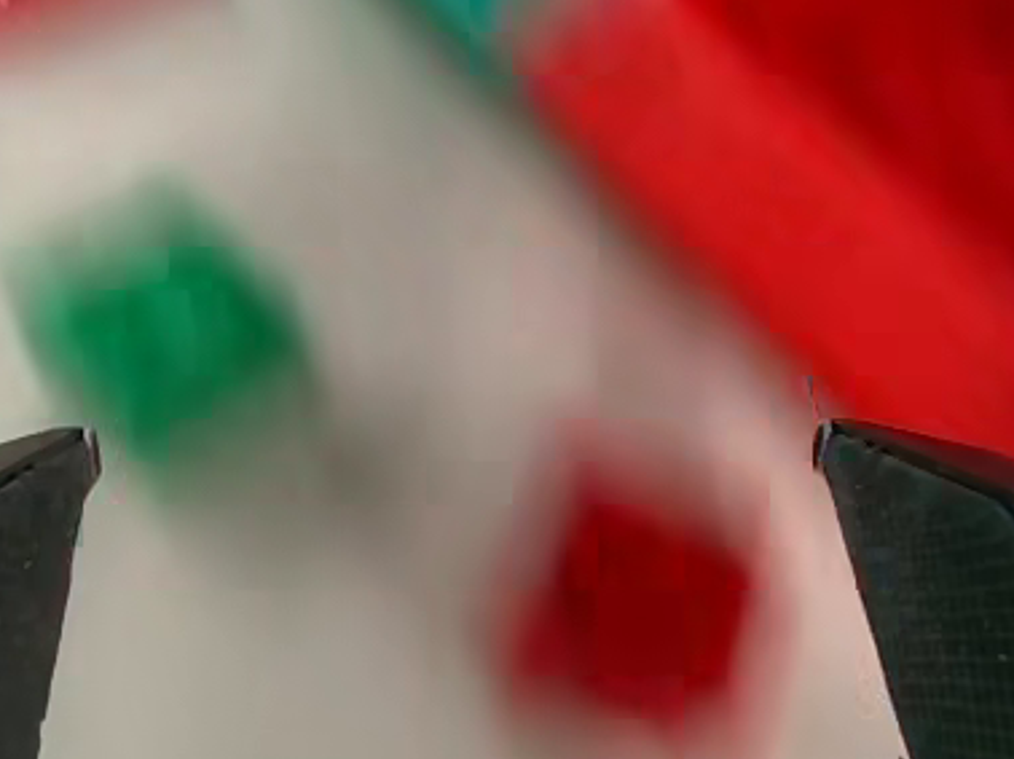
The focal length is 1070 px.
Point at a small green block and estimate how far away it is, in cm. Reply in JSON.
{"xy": [154, 320], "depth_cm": 16.6}
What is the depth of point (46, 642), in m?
0.09
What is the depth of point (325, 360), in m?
0.18
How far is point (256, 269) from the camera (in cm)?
18.6
